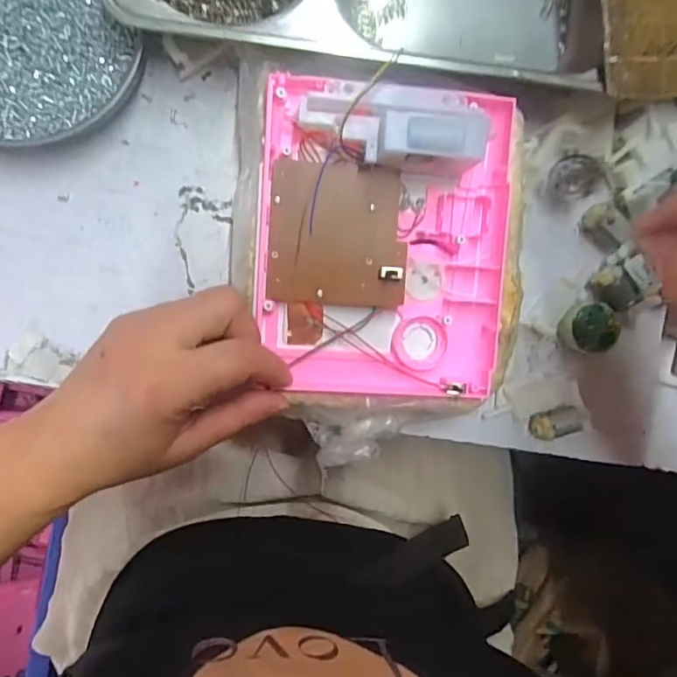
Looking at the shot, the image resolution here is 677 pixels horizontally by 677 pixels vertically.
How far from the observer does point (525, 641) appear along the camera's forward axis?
0.861 meters

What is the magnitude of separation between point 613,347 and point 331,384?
18.9cm

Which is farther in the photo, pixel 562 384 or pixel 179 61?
pixel 562 384

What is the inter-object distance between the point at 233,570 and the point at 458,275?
0.290m

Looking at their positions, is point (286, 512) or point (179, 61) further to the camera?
point (286, 512)

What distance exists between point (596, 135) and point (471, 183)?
0.093 meters

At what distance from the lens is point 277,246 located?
28.8 centimetres

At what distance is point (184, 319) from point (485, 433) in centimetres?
20.5

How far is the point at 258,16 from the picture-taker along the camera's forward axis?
0.277 m

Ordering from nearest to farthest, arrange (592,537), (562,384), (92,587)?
1. (562,384)
2. (92,587)
3. (592,537)

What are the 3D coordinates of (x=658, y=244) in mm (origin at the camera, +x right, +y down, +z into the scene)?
(137, -40, 232)

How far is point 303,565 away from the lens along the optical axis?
0.436 metres

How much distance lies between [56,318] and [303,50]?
0.206 meters

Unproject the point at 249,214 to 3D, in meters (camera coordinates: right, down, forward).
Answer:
(-0.047, -0.066, 0.288)

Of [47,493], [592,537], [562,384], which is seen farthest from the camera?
[592,537]

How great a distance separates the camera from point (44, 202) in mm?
310

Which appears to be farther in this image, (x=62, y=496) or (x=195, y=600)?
(x=195, y=600)

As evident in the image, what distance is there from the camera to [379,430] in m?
0.313

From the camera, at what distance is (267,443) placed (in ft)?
1.437

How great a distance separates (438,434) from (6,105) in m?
0.311

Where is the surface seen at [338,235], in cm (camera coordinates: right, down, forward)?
(0.0, -5.5, 29.1)

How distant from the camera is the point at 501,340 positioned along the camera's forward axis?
0.303 meters

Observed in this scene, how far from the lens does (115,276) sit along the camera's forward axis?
319mm
